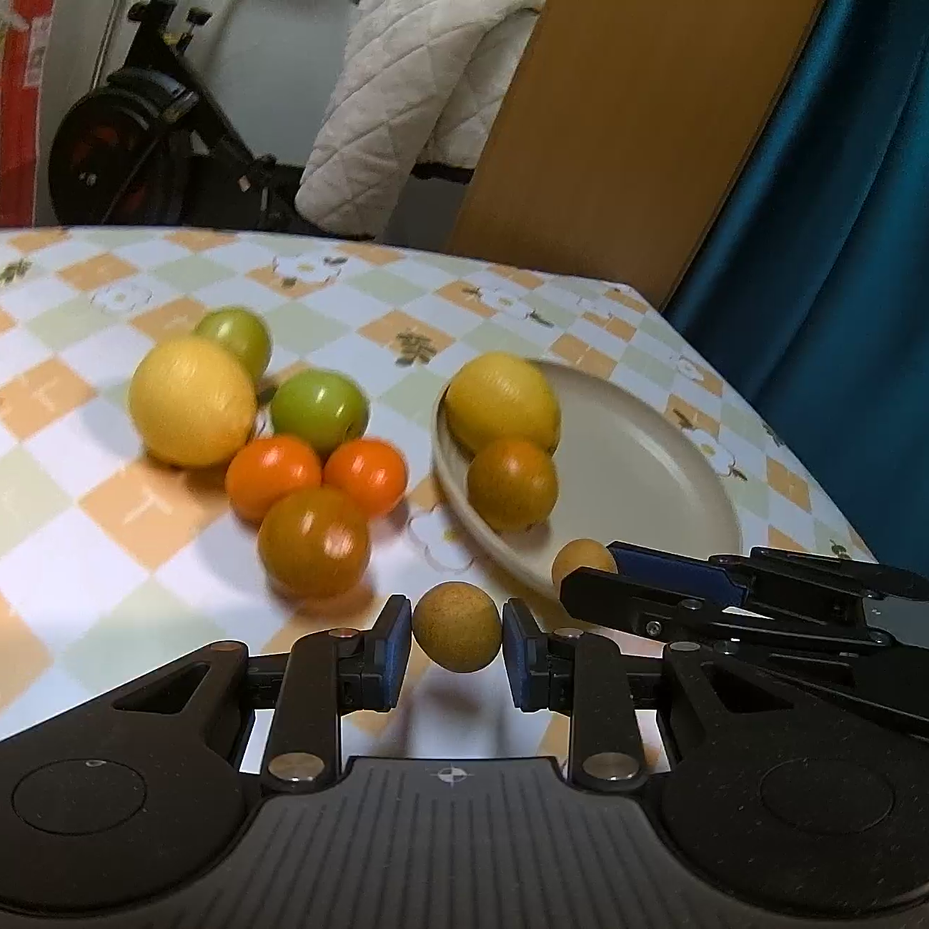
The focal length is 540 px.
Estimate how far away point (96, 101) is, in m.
0.751
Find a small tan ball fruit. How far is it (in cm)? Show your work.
Position in the image: (457, 628)
Opposite edges: (457, 582), (457, 673)
Apparent size = 673 - 582 = 91 px
Real size ≈ 2.6 cm
Depth = focal length * real size / apparent size = 540 * 2.6 / 91 = 15.4 cm
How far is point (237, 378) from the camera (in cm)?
21.8
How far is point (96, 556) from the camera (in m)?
0.183
